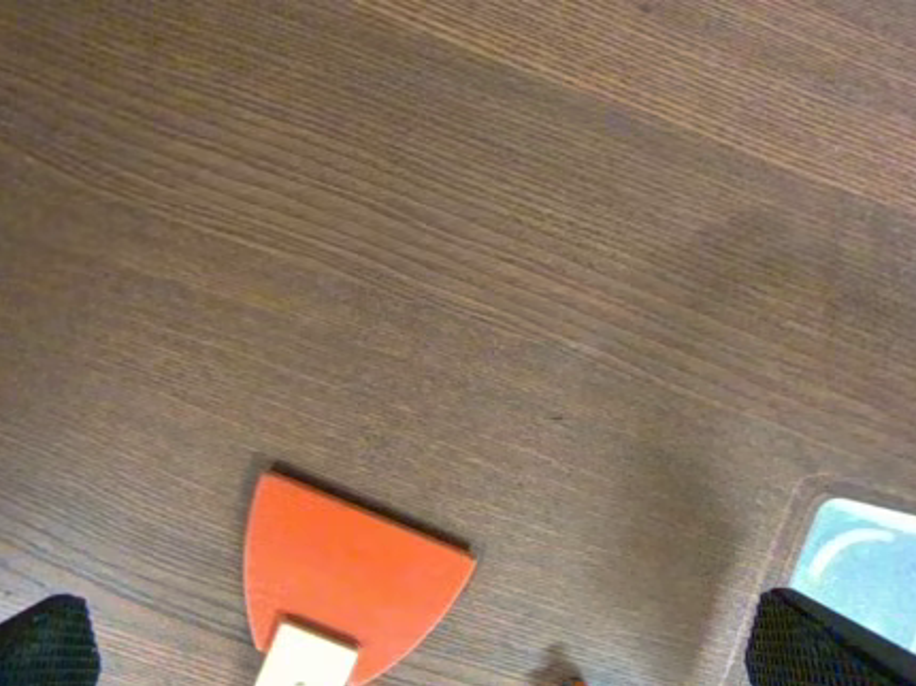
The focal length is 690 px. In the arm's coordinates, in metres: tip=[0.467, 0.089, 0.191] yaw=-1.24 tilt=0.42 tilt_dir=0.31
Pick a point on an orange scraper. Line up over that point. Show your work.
Orange scraper: pixel (356, 582)
Spot straight below the gripper: (422, 447)
Error right in the image ≈ -0.027 m
Error up in the image ≈ -0.057 m
Image right, in the arm's axes = (cos(yaw), sin(yaw)) = (cos(-1.24), sin(-1.24)) = (0.325, -0.946)
Image up, in the arm's axes = (-sin(yaw), cos(yaw)) = (0.946, 0.325)
Move = error right × image right + error up × image up = -0.027 × (0.325, -0.946) + (-0.057) × (0.946, 0.325) = (-0.063, 0.007) m
Goal = tip + move = (0.467, 0.089) + (-0.063, 0.007) = (0.404, 0.096) m
Length of the move = √((-0.063)² + 0.007²) = 0.063 m
Already lined up (within 0.02 m)? 0.063 ≥ 0.02, so no
